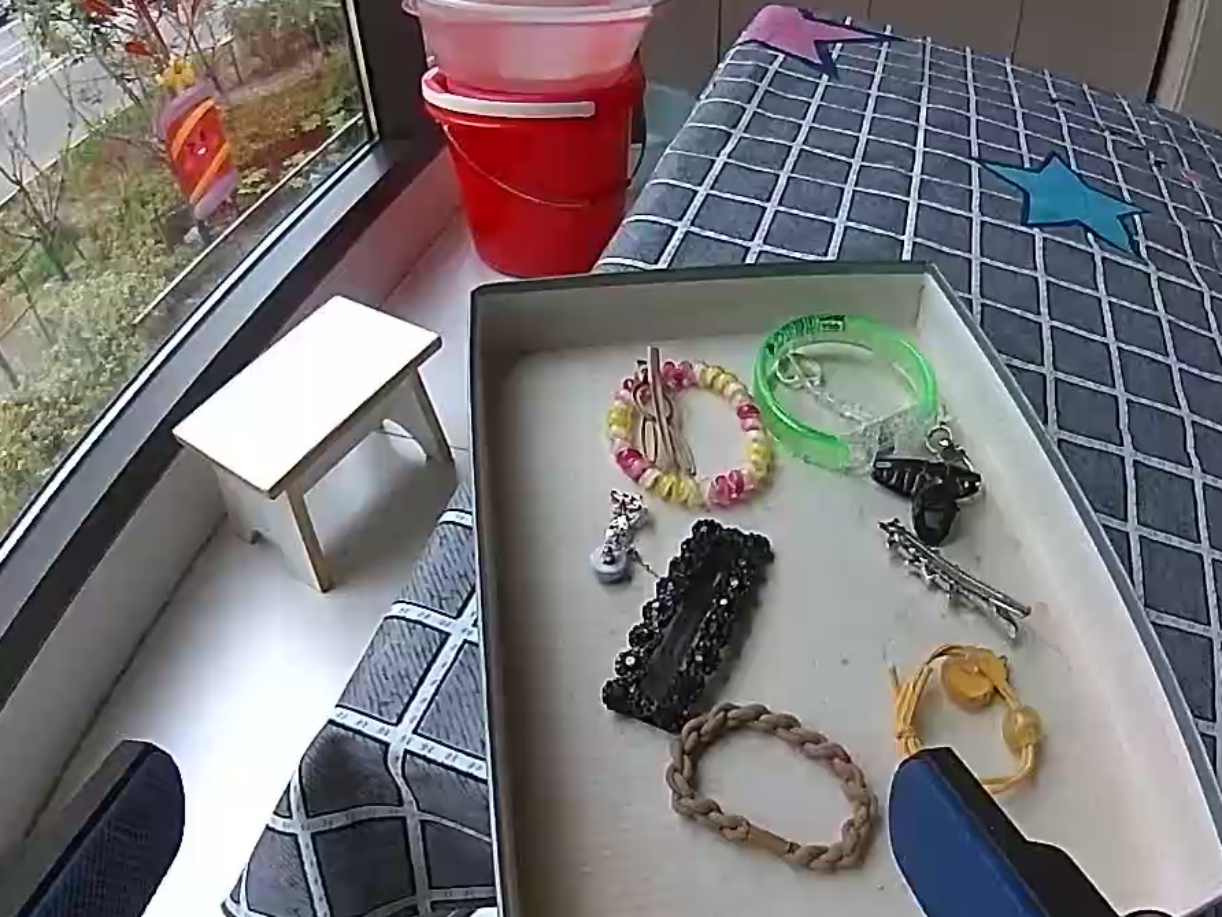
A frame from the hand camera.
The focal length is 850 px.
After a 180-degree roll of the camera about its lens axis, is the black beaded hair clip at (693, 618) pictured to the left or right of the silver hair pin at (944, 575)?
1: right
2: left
1
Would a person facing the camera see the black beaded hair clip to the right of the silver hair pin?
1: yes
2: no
1
